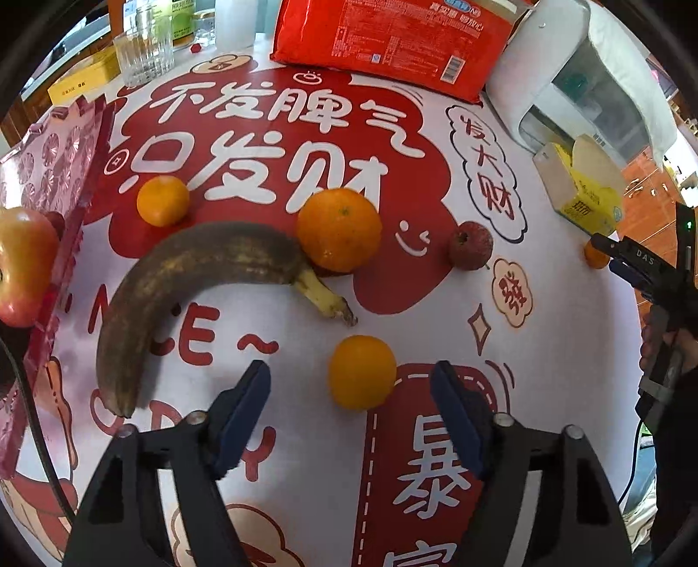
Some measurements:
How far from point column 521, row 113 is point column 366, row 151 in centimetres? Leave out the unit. 24.9
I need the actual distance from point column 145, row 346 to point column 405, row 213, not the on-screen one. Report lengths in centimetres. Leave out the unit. 18.1
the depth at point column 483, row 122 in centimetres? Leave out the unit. 27.8
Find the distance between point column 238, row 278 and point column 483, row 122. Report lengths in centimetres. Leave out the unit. 36.7
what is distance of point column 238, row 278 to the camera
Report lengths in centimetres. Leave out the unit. 12.4
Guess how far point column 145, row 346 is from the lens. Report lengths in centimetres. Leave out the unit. 10.2
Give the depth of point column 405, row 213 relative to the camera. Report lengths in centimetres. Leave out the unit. 18.2
